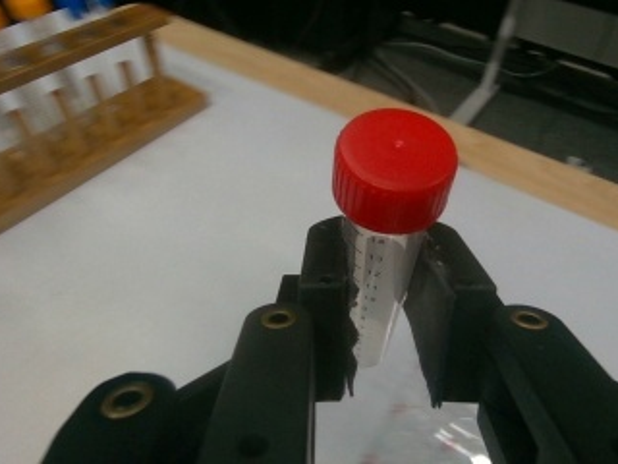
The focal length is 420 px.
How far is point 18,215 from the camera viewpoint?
331mm

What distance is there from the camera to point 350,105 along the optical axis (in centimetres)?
48.8

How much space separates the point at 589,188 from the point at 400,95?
1334mm

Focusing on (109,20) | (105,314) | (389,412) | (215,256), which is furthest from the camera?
(109,20)

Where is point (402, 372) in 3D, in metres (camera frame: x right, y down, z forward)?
(0.059, 0.087, 0.257)

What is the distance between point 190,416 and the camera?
2.59 inches

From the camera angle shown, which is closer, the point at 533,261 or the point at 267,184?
the point at 533,261

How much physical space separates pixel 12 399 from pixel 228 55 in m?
0.46

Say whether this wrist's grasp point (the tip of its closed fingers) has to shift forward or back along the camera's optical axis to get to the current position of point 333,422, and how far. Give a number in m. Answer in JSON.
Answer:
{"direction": "forward", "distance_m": 0.126}

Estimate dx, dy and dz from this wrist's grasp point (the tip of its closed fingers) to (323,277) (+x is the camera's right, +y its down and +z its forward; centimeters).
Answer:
(-1.4, 0.2, -3.4)

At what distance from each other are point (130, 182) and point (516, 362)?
36.2cm

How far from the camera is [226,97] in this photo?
0.46 meters

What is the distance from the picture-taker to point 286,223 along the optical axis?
339 mm

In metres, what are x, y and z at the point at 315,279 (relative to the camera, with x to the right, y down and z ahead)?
(0.001, 0.009, 0.077)

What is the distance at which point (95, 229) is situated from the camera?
0.33 meters

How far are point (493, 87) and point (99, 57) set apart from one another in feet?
4.96

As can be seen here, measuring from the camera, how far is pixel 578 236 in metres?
0.33

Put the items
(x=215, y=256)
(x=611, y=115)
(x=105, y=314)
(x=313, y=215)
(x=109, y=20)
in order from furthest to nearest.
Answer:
(x=611, y=115)
(x=109, y=20)
(x=313, y=215)
(x=215, y=256)
(x=105, y=314)

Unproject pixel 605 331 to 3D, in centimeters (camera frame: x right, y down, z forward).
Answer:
(20.6, 6.9, 27.6)

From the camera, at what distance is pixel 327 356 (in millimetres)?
80

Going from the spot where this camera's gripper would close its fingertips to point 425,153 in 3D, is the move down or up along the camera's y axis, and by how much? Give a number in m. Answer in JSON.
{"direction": "up", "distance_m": 0.018}

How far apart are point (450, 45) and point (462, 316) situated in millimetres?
2104

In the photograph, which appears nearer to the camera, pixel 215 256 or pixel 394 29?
pixel 215 256

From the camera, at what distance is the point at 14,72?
1.037 ft

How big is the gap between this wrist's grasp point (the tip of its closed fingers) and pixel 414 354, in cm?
17.7

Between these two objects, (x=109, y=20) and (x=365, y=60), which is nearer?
(x=109, y=20)

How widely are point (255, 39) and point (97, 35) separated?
141.1cm
